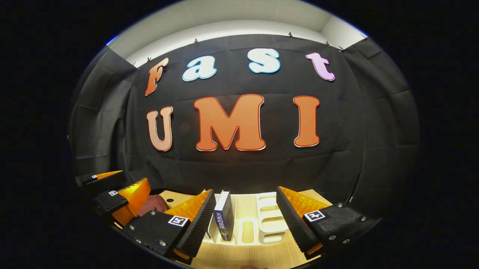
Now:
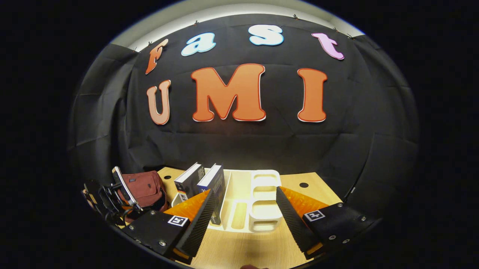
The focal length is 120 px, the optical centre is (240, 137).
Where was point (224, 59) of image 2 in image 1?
[225, 87]
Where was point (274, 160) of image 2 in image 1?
[274, 184]
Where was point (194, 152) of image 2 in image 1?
[197, 179]
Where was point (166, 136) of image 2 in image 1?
[167, 162]
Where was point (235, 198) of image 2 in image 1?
[242, 220]
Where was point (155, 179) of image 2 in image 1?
[161, 203]
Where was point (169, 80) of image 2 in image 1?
[171, 107]
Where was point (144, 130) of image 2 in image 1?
[144, 154]
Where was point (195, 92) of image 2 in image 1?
[198, 122]
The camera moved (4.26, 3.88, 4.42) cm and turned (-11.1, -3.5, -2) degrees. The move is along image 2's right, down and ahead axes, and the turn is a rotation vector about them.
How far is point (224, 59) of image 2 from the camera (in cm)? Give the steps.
In image 1: (225, 87)
Lens distortion: too large to triangulate
Depth ≈ 44.4 cm
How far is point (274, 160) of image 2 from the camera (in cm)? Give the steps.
In image 1: (274, 184)
Lens distortion: too large to triangulate
Depth ≈ 59.5 cm
